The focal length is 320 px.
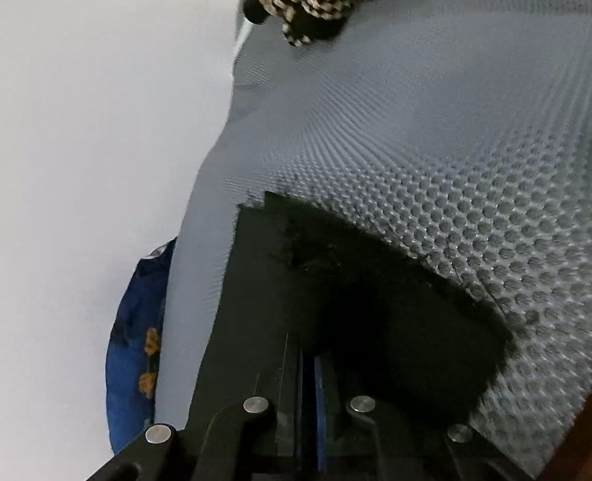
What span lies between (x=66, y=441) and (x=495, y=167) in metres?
1.080

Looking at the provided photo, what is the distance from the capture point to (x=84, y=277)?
21.89 inches

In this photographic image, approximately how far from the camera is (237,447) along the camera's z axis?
62mm

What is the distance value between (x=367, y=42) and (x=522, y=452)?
0.338 metres

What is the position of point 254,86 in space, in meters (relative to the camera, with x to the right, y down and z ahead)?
(-0.078, -0.284, 0.529)

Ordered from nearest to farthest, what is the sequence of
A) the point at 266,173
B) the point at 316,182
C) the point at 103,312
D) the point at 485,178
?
the point at 485,178, the point at 316,182, the point at 266,173, the point at 103,312

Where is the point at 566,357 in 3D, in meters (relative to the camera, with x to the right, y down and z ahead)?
(0.075, 0.031, 0.058)

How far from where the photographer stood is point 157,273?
0.560 m

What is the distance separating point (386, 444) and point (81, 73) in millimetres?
716

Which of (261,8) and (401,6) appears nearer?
(401,6)

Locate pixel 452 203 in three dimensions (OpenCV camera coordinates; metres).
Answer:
(0.058, -0.014, 0.106)

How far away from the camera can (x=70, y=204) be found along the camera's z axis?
0.514 m

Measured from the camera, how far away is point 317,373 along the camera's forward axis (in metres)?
0.096

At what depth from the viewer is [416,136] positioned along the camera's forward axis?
0.144 metres

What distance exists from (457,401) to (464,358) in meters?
0.015

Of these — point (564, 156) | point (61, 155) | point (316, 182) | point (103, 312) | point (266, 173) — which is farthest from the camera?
point (103, 312)

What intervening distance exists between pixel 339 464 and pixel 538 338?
0.065 metres

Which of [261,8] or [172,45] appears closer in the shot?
[261,8]

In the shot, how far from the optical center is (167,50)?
0.518 m

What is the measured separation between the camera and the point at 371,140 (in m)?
0.172

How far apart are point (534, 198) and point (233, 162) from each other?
0.346m

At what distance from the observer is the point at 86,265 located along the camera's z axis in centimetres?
55.4
